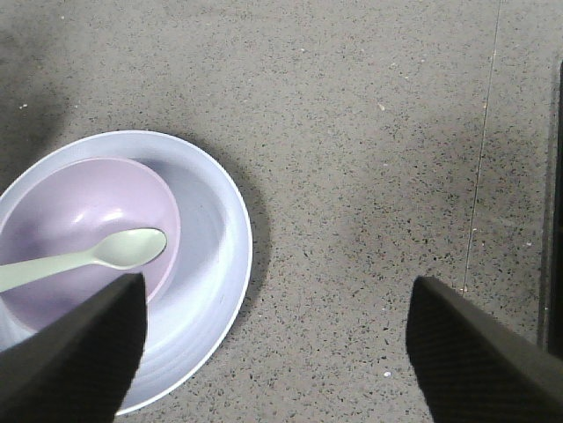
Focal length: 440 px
Input: Which way should you move, and how far in each direction, so you point directly at the plate? Answer in mm. Just the number. Use signs: + is right and down.
Output: [-65, +133]
Input: The spoon right of the gripper?
Output: No.
Input: Tell me which way, left or right, the TCP should go for the bowl at (97, 197).
Output: left
Input: How far does the TCP still need to travel forward to reach the level of the bowl at (97, 197)? Answer in mm. Just the number.
Output: 234
Input: Estimate the distance from the camera to the plate. Answer in mm. Just the number.
Output: 329
Input: How much further along its pointing direction must the tool tip go to reach the level of the spoon? Answer in mm. Just the number.
Output: 200
